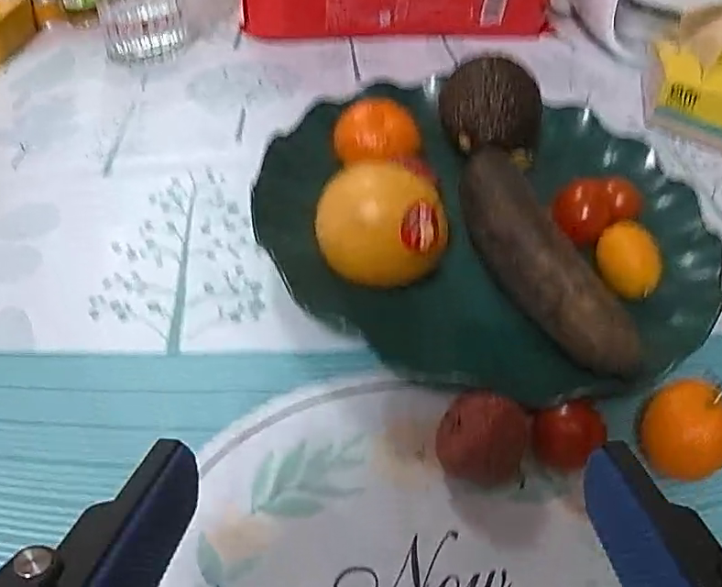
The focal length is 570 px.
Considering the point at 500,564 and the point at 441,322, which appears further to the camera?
the point at 441,322

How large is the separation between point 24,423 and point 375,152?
0.209 m

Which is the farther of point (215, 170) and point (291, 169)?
point (215, 170)

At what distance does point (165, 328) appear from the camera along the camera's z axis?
0.235 meters

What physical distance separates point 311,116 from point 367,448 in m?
0.193

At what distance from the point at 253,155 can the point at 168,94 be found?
11.6cm

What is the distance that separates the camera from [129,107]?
1.212ft

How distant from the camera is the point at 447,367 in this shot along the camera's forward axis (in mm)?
201

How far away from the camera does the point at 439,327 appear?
0.232 metres

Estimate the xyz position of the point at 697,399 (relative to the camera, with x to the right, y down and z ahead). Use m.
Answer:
(0.125, 0.039, 0.180)

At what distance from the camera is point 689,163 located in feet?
1.165

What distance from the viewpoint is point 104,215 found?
0.287 metres

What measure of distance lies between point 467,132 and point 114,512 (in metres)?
0.264

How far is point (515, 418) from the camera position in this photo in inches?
7.12

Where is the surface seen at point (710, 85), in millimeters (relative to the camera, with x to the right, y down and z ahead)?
(261, -158, 344)

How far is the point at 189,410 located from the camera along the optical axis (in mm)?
209

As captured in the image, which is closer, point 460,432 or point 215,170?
point 460,432

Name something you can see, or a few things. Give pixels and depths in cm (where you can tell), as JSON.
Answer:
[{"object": "tomato", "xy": [569, 435], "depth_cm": 18.4}, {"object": "avocado", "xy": [491, 106], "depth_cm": 29.0}, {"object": "sticker", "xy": [421, 227], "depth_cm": 22.2}, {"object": "glass", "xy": [141, 17]}, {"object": "orange", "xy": [688, 430], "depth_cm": 17.6}, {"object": "reddish-brown fruit", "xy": [482, 437], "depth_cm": 17.8}]
